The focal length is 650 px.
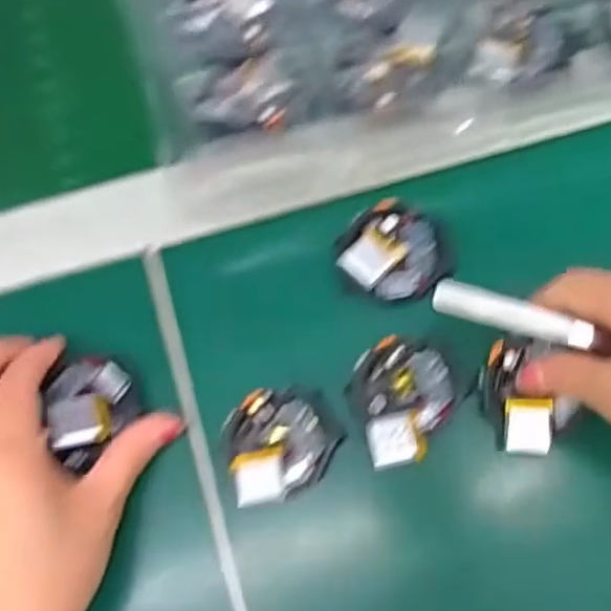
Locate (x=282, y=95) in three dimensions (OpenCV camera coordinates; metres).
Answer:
(-0.008, -0.101, 0.347)

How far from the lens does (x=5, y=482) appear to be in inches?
10.76

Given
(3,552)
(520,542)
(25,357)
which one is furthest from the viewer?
(520,542)

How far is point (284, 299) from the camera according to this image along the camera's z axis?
0.330 meters

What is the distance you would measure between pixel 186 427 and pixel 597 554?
14.54 inches

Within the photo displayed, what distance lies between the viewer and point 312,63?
356 millimetres

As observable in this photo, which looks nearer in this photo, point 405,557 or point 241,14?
point 241,14

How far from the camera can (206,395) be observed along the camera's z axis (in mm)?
317

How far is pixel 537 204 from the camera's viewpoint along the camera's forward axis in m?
0.362

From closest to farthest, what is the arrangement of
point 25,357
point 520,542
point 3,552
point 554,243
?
point 3,552
point 25,357
point 554,243
point 520,542

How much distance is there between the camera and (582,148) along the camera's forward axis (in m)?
0.352

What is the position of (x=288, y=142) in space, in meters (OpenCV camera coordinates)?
(-0.005, -0.076, 0.332)

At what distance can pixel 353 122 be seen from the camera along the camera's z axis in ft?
1.105

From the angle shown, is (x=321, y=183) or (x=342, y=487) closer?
(x=321, y=183)

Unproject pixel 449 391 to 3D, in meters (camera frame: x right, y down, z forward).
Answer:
(0.069, 0.041, 0.298)

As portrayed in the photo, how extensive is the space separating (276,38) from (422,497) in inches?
14.38

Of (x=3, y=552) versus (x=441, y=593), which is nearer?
(x=3, y=552)

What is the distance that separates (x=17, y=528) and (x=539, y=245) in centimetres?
29.5

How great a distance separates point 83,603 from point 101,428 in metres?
0.077

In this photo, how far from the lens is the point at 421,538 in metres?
0.528

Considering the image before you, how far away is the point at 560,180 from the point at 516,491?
0.281 m

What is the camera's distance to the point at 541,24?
34.4 centimetres

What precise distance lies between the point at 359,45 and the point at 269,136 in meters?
0.072
